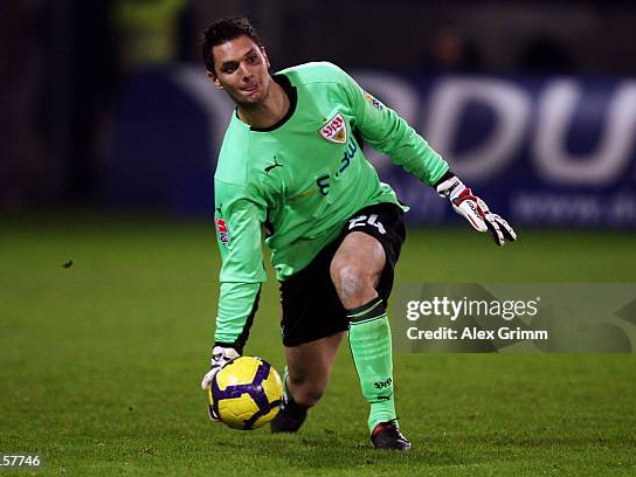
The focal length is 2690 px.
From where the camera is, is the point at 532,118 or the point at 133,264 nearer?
the point at 133,264

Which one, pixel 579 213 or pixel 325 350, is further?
pixel 579 213

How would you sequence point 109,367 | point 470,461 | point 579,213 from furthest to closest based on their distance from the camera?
1. point 579,213
2. point 109,367
3. point 470,461

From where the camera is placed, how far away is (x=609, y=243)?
30409 millimetres

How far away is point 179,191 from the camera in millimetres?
34820

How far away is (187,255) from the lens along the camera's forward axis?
95.8 ft

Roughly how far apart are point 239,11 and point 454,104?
6.52m

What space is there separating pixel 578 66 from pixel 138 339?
1063 inches

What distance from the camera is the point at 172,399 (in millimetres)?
15472

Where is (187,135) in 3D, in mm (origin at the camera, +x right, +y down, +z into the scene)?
(-1678, -1332, 34601)

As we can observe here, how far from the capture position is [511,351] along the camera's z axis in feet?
46.1

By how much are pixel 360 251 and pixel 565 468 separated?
4.93ft

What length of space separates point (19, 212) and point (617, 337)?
2592 cm

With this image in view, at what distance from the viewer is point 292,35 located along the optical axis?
4285 cm

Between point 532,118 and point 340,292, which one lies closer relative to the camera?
point 340,292

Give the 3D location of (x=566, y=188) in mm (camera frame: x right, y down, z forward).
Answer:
(3080, -616, 33301)

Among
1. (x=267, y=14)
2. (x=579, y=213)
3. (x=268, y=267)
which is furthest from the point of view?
(x=267, y=14)

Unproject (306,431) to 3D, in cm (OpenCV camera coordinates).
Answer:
(-6, 99, 1376)

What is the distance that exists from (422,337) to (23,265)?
45.9 ft

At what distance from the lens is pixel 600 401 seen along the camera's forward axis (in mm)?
15275

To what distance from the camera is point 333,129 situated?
12.6 meters

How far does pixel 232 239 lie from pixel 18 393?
3.93 metres

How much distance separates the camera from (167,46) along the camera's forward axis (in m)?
46.0
